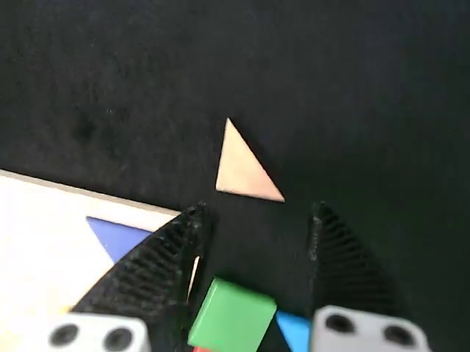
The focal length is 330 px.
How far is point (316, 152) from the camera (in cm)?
17.7
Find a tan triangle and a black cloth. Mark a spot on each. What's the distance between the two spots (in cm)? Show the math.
Tan triangle: at (245, 170), depth ≈ 16.5 cm
Black cloth: at (352, 73), depth ≈ 17.2 cm
Gap in the image plane ≈ 7.4 cm
Depth gap = 17.2 - 16.5 = 0.7 cm
Straight-line distance = √(gap in the image plane² + depth gap²) = √(7.4² + 0.7²) = 7.4 cm
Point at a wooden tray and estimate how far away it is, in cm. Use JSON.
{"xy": [51, 227], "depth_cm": 17.3}
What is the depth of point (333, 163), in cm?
17.8
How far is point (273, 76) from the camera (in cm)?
17.0
